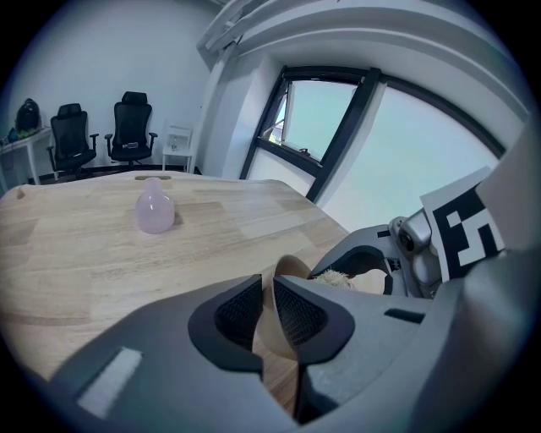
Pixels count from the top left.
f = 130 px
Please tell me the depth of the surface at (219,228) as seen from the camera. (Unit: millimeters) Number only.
274
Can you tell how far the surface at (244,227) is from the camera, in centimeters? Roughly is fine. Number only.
31
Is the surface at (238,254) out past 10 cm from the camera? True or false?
true
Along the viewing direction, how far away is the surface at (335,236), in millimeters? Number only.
471
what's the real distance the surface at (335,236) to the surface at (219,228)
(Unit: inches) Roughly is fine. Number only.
17
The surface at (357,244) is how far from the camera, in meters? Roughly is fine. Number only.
0.11
